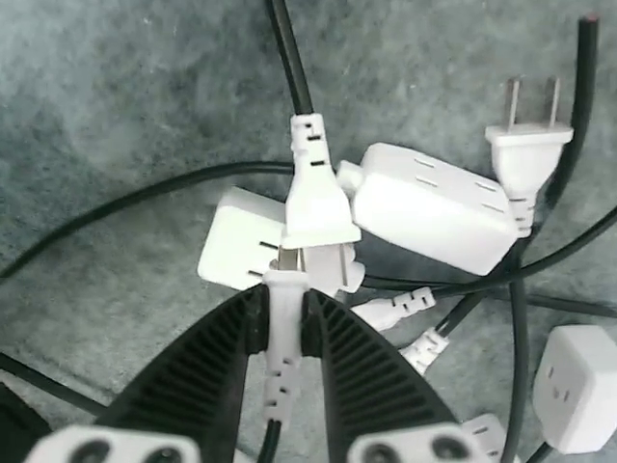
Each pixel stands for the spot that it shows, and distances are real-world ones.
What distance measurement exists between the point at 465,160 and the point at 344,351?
0.08 meters

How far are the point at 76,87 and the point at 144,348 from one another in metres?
0.11

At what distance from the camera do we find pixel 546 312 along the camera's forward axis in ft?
0.59

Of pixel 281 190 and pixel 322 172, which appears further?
pixel 281 190

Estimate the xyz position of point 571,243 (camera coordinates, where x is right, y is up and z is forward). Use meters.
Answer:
(0.094, -0.004, 0.161)

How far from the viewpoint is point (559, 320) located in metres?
0.18

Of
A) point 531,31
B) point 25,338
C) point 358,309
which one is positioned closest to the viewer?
point 531,31

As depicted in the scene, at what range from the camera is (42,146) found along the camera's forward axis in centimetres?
15.2

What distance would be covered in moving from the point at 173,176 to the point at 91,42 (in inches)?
1.88

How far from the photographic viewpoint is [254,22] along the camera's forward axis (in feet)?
0.44

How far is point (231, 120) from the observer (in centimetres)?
14.7

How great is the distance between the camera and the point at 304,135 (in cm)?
13.7

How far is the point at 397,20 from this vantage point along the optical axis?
0.13 m

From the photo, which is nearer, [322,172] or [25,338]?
[322,172]

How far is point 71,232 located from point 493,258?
15.3cm

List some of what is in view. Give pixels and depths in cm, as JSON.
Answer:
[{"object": "white outlet cube", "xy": [577, 385], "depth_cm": 16.4}, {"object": "loose plug", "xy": [525, 145], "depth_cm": 13.8}, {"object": "white two-prong plug", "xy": [281, 333], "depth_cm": 12.8}, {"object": "white outlet block", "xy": [236, 253], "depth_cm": 14.5}, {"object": "longer white outlet strip", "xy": [434, 206], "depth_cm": 13.5}]

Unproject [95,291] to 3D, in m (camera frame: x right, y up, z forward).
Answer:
(-0.091, -0.024, 0.179)

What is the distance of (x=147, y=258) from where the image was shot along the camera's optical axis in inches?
6.77
